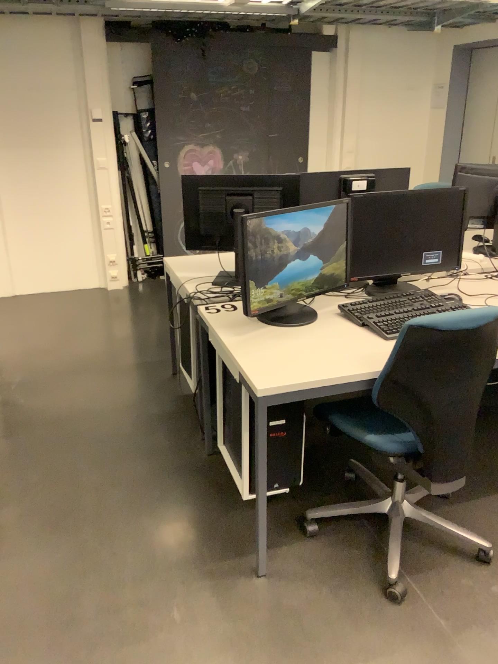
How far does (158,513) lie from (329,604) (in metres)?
0.76

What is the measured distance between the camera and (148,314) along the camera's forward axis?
172 inches

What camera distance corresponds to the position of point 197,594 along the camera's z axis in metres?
1.83

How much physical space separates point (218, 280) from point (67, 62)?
9.36ft

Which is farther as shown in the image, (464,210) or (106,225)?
(106,225)

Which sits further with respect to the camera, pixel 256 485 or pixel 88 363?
pixel 88 363

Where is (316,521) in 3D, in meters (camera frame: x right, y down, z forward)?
(0.26, 0.74, 2.09)

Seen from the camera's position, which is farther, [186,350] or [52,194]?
[52,194]

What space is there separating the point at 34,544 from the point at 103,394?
1.17m

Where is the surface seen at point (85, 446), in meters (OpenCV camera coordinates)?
(-0.78, 0.58, 2.64)

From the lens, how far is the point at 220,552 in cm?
200

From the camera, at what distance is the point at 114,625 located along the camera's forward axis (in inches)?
67.7

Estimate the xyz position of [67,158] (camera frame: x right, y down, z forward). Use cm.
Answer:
(-150, -138, 460)

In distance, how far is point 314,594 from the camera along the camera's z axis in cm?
183

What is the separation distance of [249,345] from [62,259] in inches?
135

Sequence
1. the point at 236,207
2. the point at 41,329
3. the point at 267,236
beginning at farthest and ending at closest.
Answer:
1. the point at 41,329
2. the point at 236,207
3. the point at 267,236

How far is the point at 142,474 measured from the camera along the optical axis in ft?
7.99

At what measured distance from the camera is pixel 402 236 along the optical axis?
2363mm

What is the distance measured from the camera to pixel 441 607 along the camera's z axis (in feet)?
5.85

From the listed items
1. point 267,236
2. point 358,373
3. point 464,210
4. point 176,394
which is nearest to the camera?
point 358,373

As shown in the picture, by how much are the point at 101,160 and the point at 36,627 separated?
3738mm

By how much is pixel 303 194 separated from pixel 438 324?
119cm

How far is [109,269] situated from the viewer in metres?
4.95
